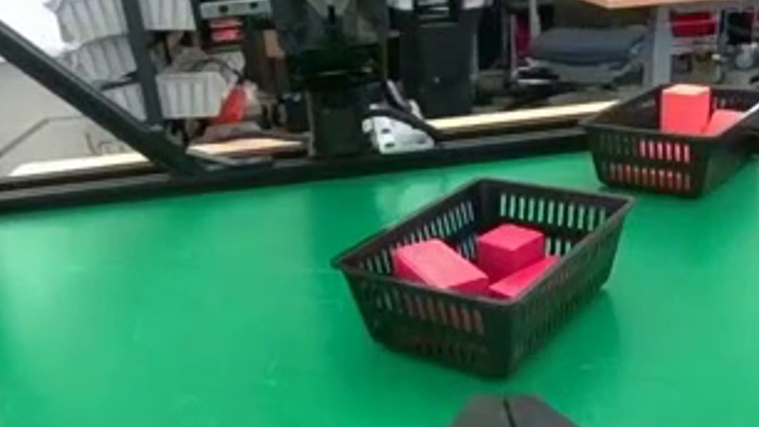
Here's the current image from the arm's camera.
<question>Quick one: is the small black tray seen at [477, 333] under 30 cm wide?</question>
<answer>Yep.</answer>
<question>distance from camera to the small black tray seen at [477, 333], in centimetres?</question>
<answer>39.1 cm.</answer>
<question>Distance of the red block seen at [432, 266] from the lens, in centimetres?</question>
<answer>42.2 cm.</answer>
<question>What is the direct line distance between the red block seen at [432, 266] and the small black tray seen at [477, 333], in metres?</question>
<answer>0.051 m.</answer>
